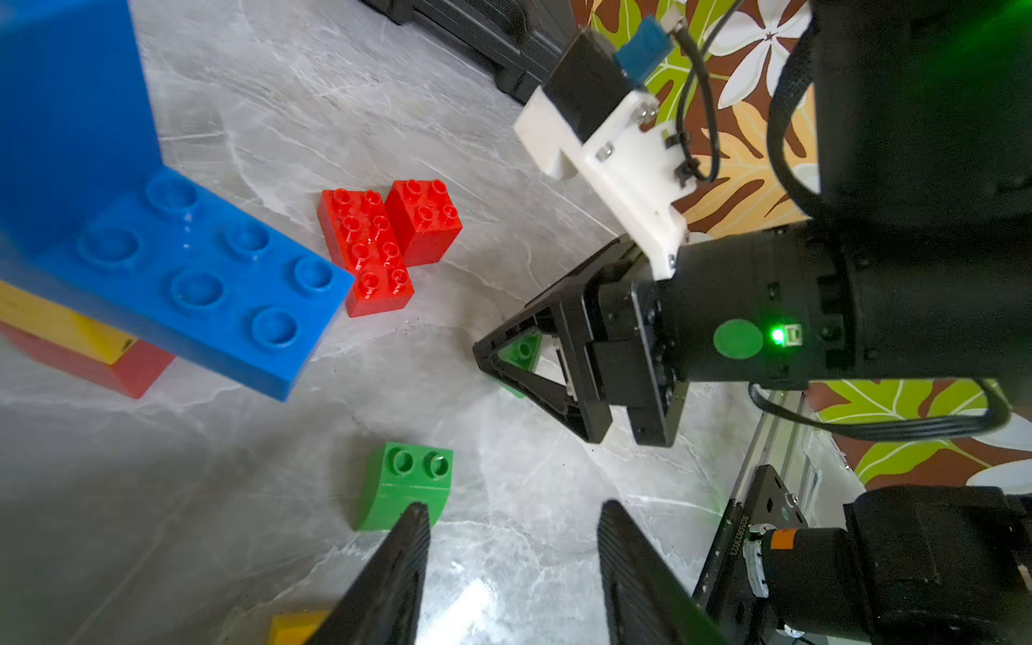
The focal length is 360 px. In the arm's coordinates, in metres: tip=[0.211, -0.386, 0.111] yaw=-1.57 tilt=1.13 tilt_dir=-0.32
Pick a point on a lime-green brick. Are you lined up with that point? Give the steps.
Lime-green brick: at (406, 471)
Spot straight below the gripper: (393, 540)
Error right in the picture ≈ -0.009 m (as if seen from straight overhead; perspective puts the point's pixel right of the landing spot)
Error up in the picture ≈ 0.022 m
Picture right, in the arm's axes = (cos(yaw), sin(yaw)) = (cos(-1.57), sin(-1.57)) = (0.001, -1.000)
Picture up, in the arm's axes = (-sin(yaw), cos(yaw)) = (1.000, 0.001)
Move = error right · picture right + error up · picture up = -0.009 · (0.001, -1.000) + 0.022 · (1.000, 0.001) = (0.022, 0.009) m
Goal = tip + move = (0.211, -0.386) + (0.022, 0.009) = (0.233, -0.377) m
Distance to move = √(0.022² + 0.009²) = 0.024 m
Lined up (within 0.02 m)? 0.024 ≥ 0.02, so no
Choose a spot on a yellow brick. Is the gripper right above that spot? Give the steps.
Yellow brick: at (295, 623)
Spot straight below the gripper: (393, 540)
Error right in the picture ≈ -0.034 m
Error up in the picture ≈ -0.025 m
Picture right, in the arm's axes = (cos(yaw), sin(yaw)) = (cos(-1.57), sin(-1.57)) = (0.001, -1.000)
Picture up, in the arm's axes = (-sin(yaw), cos(yaw)) = (1.000, 0.001)
Move = error right · picture right + error up · picture up = -0.034 · (0.001, -1.000) + (-0.025) · (1.000, 0.001) = (-0.025, 0.034) m
Goal = tip + move = (0.211, -0.386) + (-0.025, 0.034) = (0.186, -0.352) m
Distance to move = √((-0.025)² + 0.034²) = 0.042 m
Lined up (within 0.02 m)? 0.042 ≥ 0.02, so no
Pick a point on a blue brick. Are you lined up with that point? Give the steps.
Blue brick: at (120, 240)
Spot straight below the gripper: (393, 540)
Error right in the picture ≈ -0.096 m
Error up in the picture ≈ 0.045 m
Picture right, in the arm's axes = (cos(yaw), sin(yaw)) = (cos(-1.57), sin(-1.57)) = (0.001, -1.000)
Picture up, in the arm's axes = (-sin(yaw), cos(yaw)) = (1.000, 0.001)
Move = error right · picture right + error up · picture up = -0.096 · (0.001, -1.000) + 0.045 · (1.000, 0.001) = (0.045, 0.096) m
Goal = tip + move = (0.211, -0.386) + (0.045, 0.096) = (0.256, -0.290) m
Distance to move = √(0.045² + 0.096²) = 0.106 m
Lined up (within 0.02 m)? 0.106 ≥ 0.02, so no
